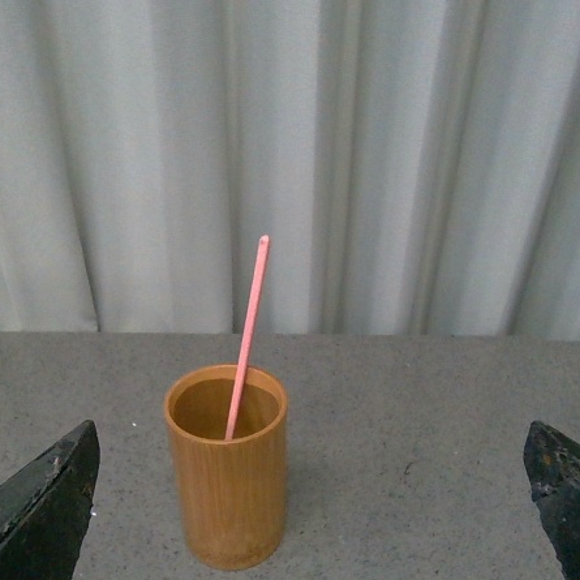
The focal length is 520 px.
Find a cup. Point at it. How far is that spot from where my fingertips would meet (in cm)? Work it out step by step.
Where the fingertips would meet: at (300, 435), depth ≈ 10.0 cm
Cup: at (231, 481), depth ≈ 33.0 cm
Forward = object depth - fingertip depth = 33.0 - 10.0 = 23.0 cm
Right of the fingertips ≈ -2.6 cm
Down from the fingertips ≈ 8.1 cm
Total distance = √(forward² + right² + down²) = √(23.0² + (-2.6)² + 8.1²) = 24.5 cm
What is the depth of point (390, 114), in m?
0.56
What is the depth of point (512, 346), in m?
0.64
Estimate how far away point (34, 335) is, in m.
0.65
